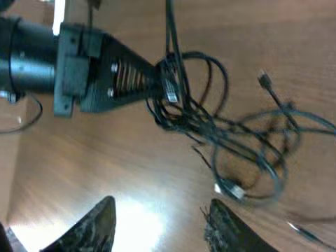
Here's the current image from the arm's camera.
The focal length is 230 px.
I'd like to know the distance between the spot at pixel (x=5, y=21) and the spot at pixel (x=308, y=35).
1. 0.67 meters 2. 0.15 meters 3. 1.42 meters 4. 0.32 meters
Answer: 4
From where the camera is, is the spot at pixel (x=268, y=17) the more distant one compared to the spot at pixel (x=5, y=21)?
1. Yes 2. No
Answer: 1
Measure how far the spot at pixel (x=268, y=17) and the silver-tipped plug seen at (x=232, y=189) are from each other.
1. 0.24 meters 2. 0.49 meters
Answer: 1
